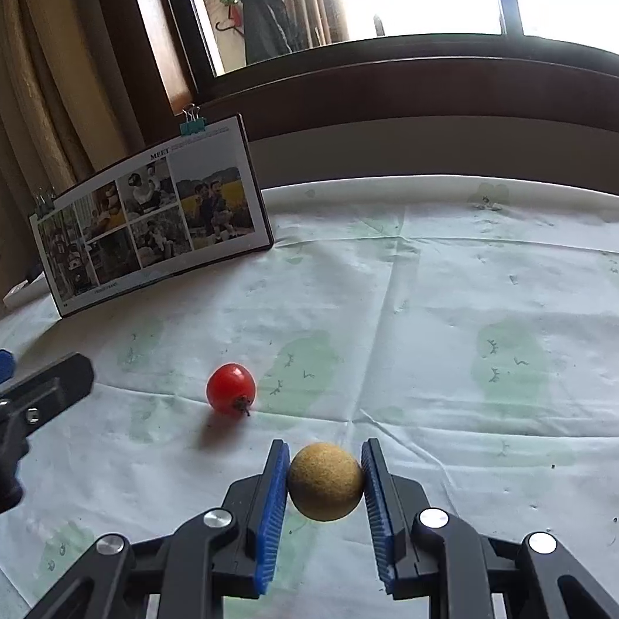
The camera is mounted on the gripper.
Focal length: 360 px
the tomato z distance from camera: 8 inches.
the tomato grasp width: 1 inch.
